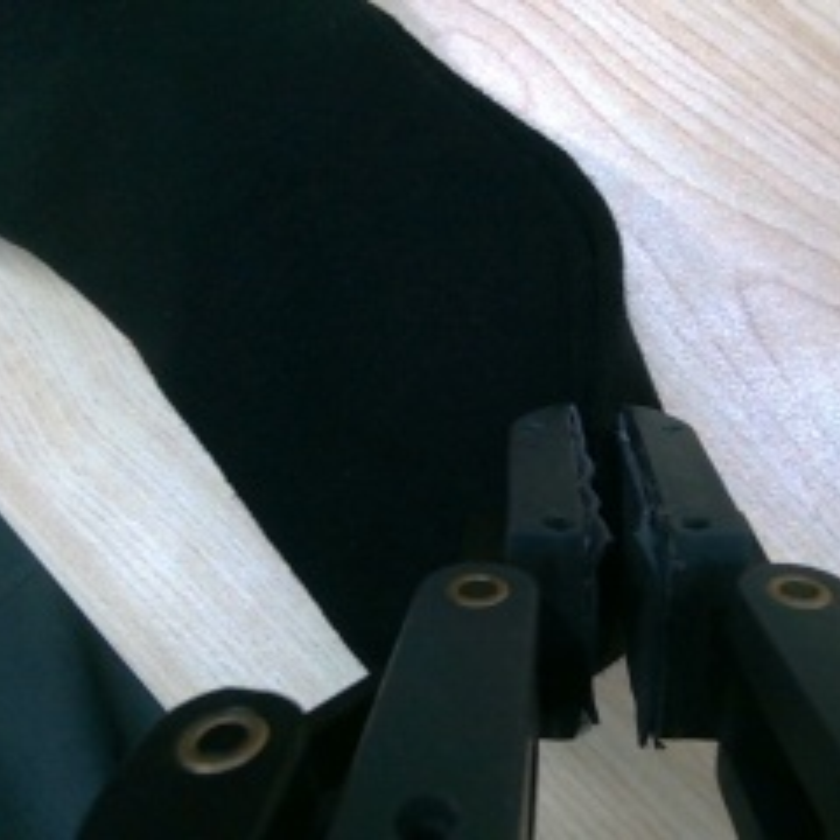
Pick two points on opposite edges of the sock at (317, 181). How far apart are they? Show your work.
Physical span ≈ 8.1 cm
Edges: (140, 350), (442, 63)
Apparent span = √((442 - 140)² + (350 - 63)²) = 417 px
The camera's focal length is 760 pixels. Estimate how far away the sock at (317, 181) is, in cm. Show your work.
Distance from the camera = focal length × physical span / apparent span = 760 × 8.1 / 417 = 14.8 cm
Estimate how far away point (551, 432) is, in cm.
9.9
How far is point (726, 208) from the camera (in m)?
0.141
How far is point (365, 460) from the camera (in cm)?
13.6
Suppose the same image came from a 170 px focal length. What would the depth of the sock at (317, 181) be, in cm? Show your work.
Distance from the camera = focal length × physical span / apparent span = 170 × 8.1 / 417 = 3.3 cm
